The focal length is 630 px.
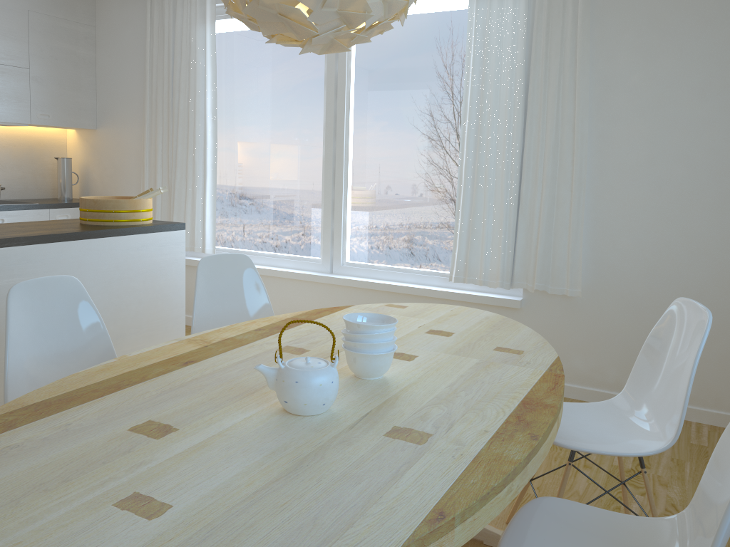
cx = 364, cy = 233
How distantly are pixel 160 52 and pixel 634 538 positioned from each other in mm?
4582

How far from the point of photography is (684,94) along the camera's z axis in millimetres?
3268

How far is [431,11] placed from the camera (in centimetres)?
398

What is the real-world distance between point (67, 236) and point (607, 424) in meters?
2.43

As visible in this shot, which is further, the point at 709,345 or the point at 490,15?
the point at 490,15

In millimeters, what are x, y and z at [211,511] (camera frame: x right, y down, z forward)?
(-249, 451, 1023)

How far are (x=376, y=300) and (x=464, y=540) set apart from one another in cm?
315

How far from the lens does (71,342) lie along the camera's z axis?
84.1 inches

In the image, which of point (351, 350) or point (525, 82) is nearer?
point (351, 350)

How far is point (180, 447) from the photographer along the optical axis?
1251 millimetres

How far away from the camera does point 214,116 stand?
4723 mm

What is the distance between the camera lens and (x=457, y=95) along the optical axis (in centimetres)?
394

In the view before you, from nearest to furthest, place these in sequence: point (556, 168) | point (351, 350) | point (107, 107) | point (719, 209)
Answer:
1. point (351, 350)
2. point (719, 209)
3. point (556, 168)
4. point (107, 107)

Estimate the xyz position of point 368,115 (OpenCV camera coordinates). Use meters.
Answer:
(0.03, -0.80, 4.24)

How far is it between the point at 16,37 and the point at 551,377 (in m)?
4.66

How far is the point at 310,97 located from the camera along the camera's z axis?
445cm

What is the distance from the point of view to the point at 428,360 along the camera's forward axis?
188 centimetres

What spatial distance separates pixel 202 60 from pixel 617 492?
12.7 ft

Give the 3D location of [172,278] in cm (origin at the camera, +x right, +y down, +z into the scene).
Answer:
(-108, 25, 354)

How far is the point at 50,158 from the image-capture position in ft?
17.8

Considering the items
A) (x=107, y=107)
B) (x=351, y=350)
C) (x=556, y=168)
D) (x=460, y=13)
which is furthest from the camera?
(x=107, y=107)

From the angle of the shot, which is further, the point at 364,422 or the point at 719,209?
the point at 719,209

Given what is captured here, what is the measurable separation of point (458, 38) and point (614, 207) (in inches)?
55.1
